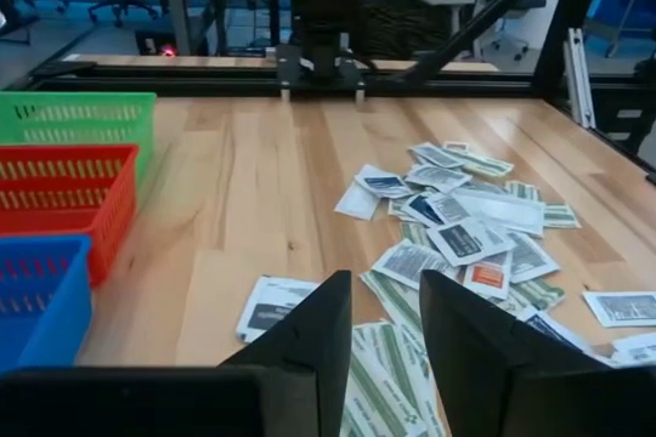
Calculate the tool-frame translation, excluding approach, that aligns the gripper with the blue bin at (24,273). left by 20.4 centimeters; down by 5.2 centimeters
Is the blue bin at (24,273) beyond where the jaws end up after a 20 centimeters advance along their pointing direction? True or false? false
